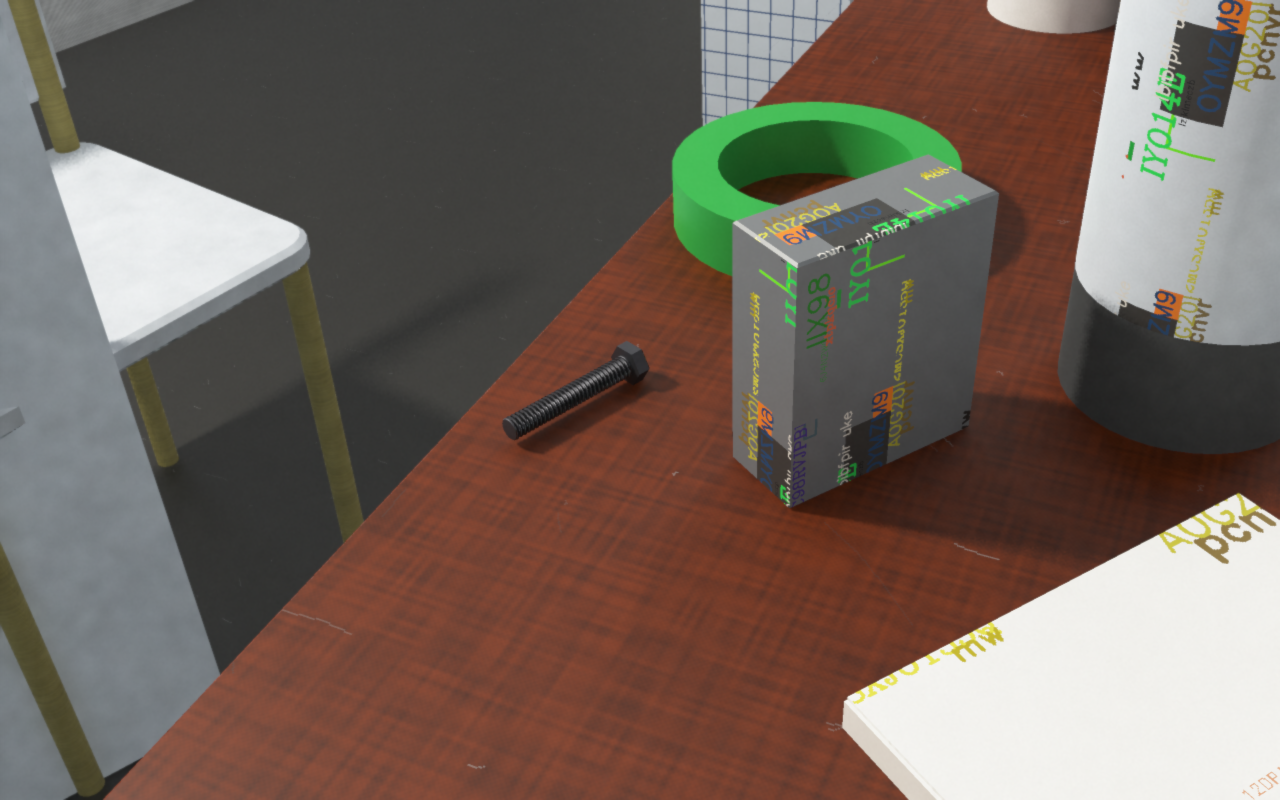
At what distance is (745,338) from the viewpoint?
383 millimetres

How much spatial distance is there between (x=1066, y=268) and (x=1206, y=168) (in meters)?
0.140

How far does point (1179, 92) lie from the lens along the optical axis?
353 mm

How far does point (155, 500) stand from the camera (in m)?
1.268

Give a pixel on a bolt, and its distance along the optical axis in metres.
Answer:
[579,390], 0.433 metres

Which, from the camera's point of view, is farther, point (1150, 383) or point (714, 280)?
point (714, 280)

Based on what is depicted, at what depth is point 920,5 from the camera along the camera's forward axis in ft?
2.351

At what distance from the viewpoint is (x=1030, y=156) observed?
1.873 feet

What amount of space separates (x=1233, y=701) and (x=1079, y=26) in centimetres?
44.8

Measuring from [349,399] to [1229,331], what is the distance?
1629 millimetres

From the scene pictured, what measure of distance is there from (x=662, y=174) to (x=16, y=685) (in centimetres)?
147.8

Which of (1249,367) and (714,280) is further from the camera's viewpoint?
(714,280)

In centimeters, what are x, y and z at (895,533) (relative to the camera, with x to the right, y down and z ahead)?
(7.3, 3.8, 38.6)

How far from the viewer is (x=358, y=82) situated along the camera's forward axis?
2.815 metres

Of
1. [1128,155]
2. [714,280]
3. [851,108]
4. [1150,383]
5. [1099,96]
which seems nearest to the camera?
[1128,155]

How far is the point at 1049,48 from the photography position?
0.663m

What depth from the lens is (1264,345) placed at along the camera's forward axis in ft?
1.263

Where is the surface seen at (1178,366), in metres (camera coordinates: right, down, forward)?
(0.158, -0.010, 0.394)
